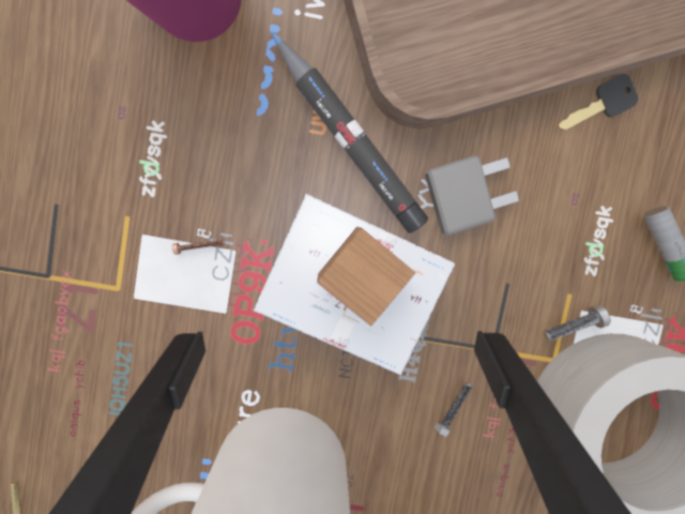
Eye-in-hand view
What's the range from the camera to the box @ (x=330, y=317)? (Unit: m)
It's roughly 0.205 meters from the lens.

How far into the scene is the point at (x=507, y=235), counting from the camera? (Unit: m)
It's roughly 0.272 meters from the lens.

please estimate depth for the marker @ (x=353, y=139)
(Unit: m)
0.245 meters from the camera.

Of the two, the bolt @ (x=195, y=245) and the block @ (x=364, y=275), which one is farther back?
The bolt is more distant.

